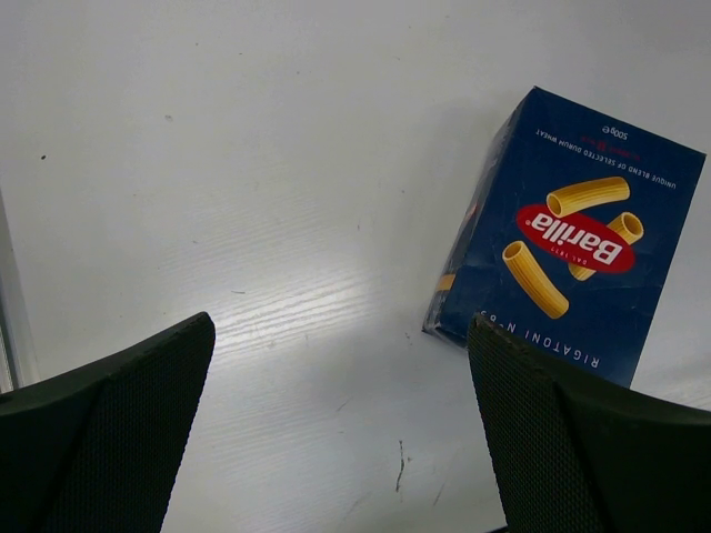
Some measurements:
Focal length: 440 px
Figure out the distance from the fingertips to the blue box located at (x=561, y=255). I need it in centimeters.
22.0 centimetres

